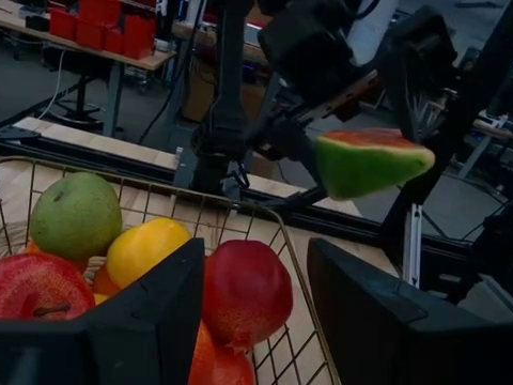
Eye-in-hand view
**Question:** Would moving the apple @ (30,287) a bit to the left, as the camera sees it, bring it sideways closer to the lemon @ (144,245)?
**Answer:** No.

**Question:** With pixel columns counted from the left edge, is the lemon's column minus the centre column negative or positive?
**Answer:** Negative.

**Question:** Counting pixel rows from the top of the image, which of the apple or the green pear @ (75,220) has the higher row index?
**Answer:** The apple.

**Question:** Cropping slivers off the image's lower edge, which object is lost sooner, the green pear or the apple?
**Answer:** The apple.

